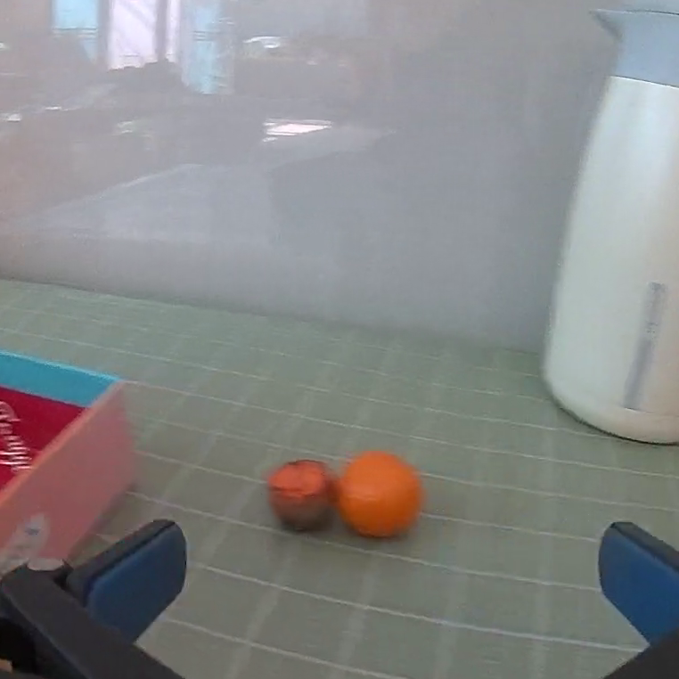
Question: The fruit at [377, 496] less wide than 90 millimeters? Reply YES or NO.
Answer: YES

Question: camera to the fruit at [377, 496] distance pls
(Unit: millimeters) A rough figure will do.
Answer: 287 millimeters

